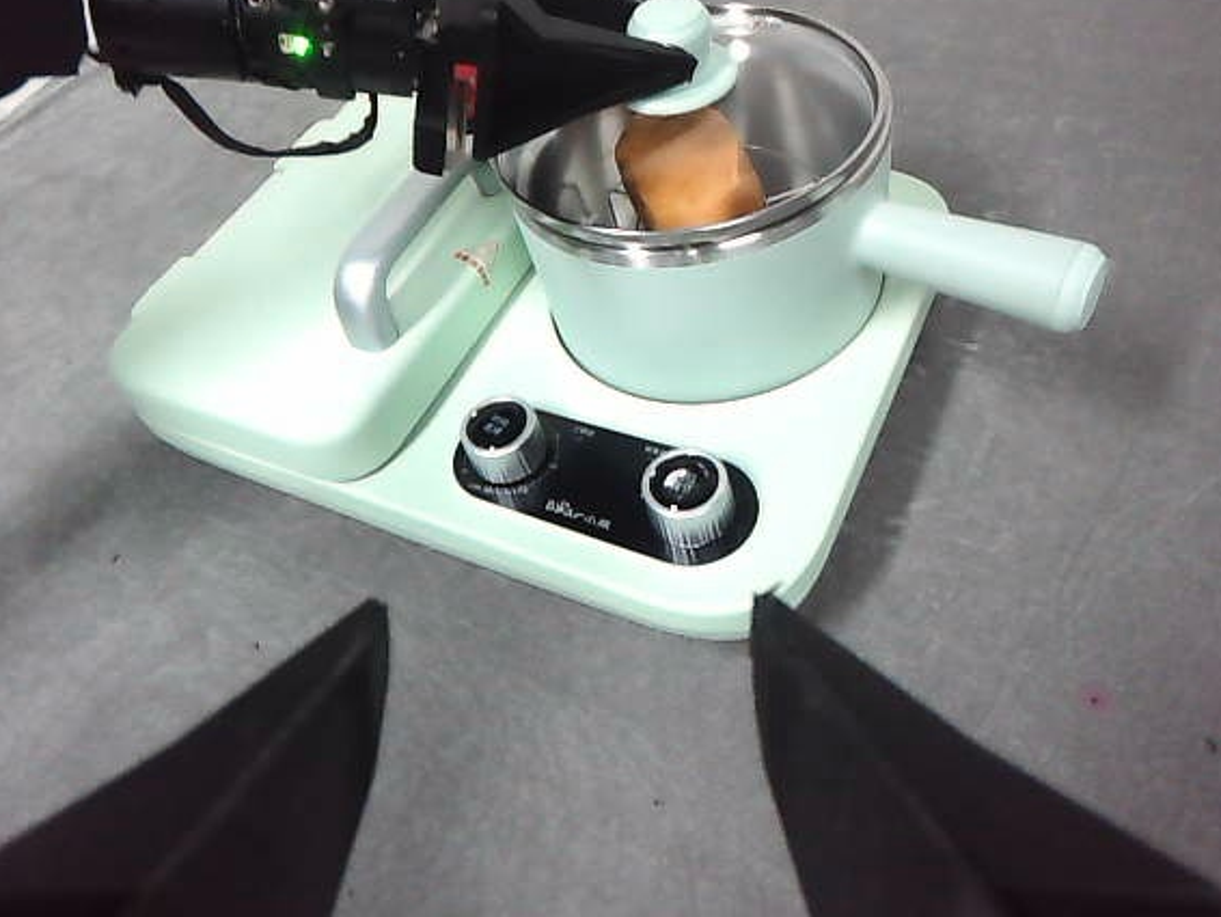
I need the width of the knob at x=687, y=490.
Just about 3.1 centimetres.
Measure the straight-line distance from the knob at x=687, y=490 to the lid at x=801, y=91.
Just about 17.8 centimetres.
